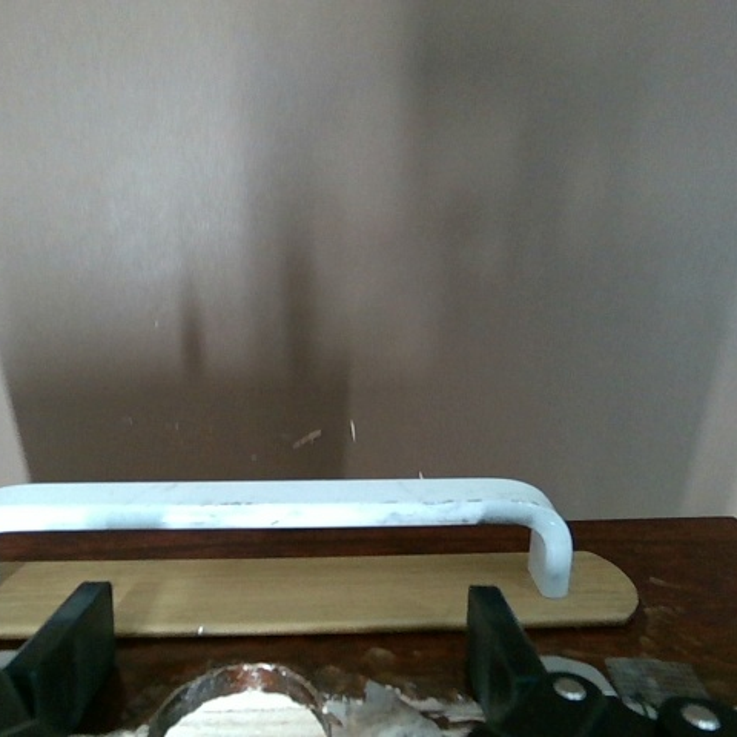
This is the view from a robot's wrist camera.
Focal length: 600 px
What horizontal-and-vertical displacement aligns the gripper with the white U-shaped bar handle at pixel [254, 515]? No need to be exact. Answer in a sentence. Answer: Centering the claw on the white U-shaped bar handle at pixel [254, 515] means moving it 1 cm left and 3 cm up.
